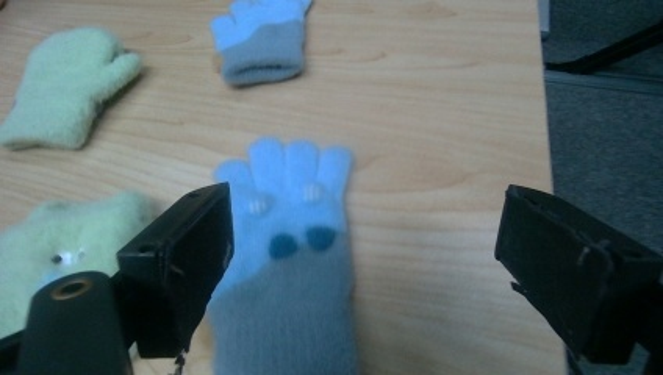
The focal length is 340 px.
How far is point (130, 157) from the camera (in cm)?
21.7
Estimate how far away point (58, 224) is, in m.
0.159
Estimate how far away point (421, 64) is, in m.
0.242
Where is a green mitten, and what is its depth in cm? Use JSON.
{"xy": [68, 86], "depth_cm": 23.5}
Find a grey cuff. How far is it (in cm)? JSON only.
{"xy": [261, 36], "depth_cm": 25.5}
